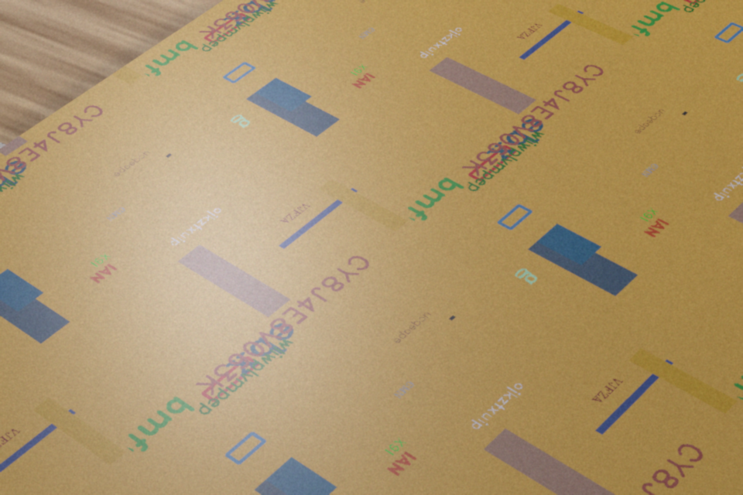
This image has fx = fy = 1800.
[request] distance camera pixel (140, 153)
(A) 0.16 meters
(B) 0.26 meters
(C) 0.43 meters
[reply] C
[request] Along the viewing direction, how far away is pixel (436, 380)?
(A) 1.67 meters
(B) 0.38 meters
(C) 0.62 meters
(D) 1.01 meters
[reply] B
[request] Of pixel (639, 155) and pixel (452, 419), which lies nearer to the camera?
(A) pixel (639, 155)
(B) pixel (452, 419)
[reply] B
[request] How far is pixel (452, 419) away from pixel (249, 227)?
(A) 0.16 meters
(B) 0.08 meters
[reply] B
[request] Pixel (217, 223): more than 0.29 meters from the lens or not?
(A) No
(B) Yes
[reply] B
